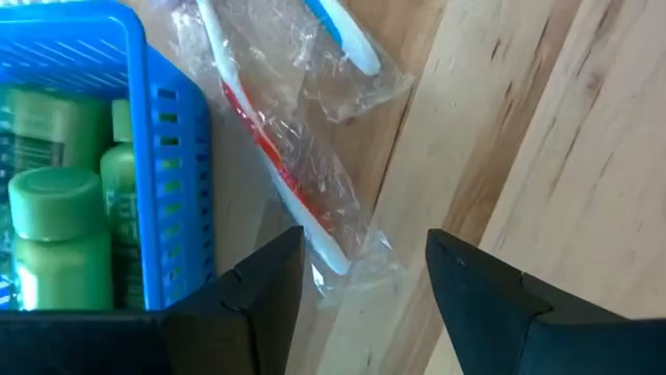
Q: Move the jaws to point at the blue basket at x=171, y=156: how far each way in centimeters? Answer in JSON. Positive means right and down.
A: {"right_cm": -6.0, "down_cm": -3.0}
